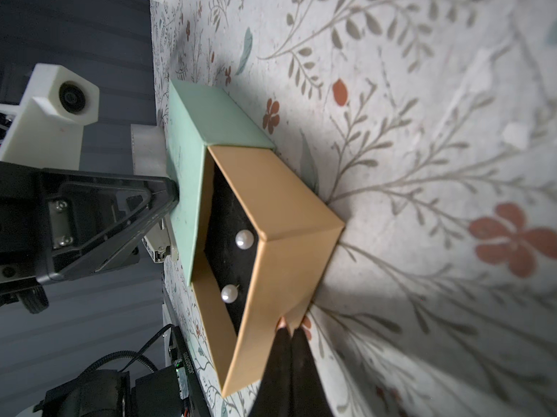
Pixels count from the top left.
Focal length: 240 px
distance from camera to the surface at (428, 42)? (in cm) 5.8 centimetres
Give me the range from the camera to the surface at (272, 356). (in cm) 7.8 centimetres
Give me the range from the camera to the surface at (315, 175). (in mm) 98 millimetres
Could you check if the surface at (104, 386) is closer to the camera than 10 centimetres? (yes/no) no
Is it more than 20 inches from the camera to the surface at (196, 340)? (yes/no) no
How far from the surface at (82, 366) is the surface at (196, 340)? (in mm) 452 millimetres
